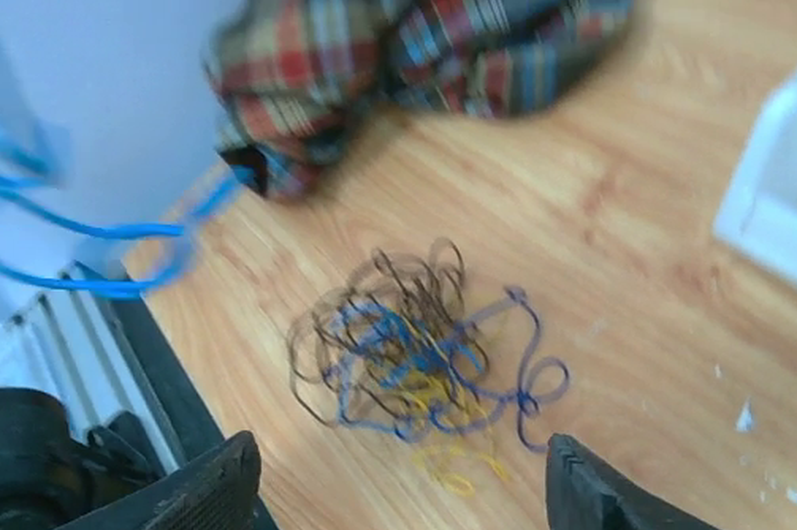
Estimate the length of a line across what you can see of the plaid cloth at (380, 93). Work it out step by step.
Actual size ≈ 24.3 cm
Opposite edges: (216, 93), (563, 93)
Size in the image = 563 - 216 = 347 px
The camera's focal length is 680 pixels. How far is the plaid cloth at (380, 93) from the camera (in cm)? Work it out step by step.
Depth = focal length · actual size / size in the image = 680 · 24.3 / 347 = 47.6 cm
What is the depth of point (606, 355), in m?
0.37
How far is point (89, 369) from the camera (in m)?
0.56
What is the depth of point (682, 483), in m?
0.33
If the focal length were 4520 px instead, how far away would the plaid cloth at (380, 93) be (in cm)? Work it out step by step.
Depth = focal length · actual size / size in the image = 4520 · 24.3 / 347 = 316.5 cm
